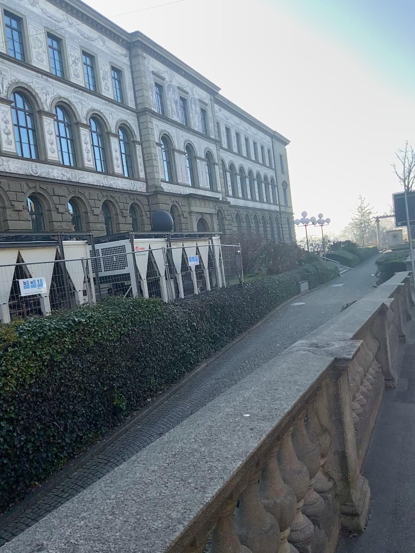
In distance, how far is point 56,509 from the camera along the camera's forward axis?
1070mm

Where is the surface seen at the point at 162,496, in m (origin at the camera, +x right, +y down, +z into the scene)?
(-0.10, 0.52, 1.06)

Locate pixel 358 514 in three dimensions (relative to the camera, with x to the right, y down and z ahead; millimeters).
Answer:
(880, 1409, 2654)

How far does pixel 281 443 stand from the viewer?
2.10 m

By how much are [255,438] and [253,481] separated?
0.49 metres

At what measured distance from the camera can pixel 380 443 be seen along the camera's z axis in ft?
12.8

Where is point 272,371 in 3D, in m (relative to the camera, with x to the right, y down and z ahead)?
(0.32, 0.49, 2.21)

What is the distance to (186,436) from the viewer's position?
144 cm

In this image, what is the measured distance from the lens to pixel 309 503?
2.38 meters

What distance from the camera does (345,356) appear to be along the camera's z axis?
2.66 meters

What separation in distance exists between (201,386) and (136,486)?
1015mm

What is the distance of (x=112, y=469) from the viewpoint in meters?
1.27

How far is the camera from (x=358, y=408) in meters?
3.06

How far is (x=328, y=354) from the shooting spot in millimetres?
2572
